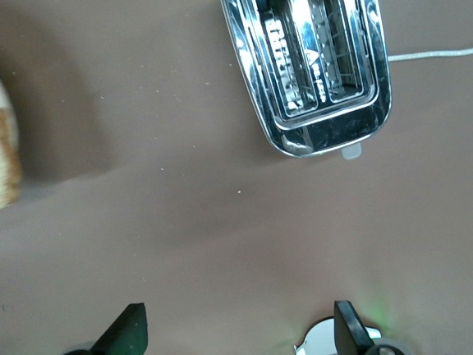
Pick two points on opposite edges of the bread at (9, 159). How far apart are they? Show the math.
True size ≈ 15.2 cm
Edge pixels: (9, 111), (9, 204)
Size in the image = 204 − 111 = 93 px
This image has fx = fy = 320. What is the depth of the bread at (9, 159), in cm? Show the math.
Depth = focal length × true size / size in the image = 320 × 15.2 / 93 = 52.3 cm
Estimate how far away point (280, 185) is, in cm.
57.6
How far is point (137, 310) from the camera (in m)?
0.141
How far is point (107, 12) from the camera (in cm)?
48.8
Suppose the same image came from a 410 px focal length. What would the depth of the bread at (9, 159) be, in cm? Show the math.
Depth = focal length × true size / size in the image = 410 × 15.2 / 93 = 67.0 cm
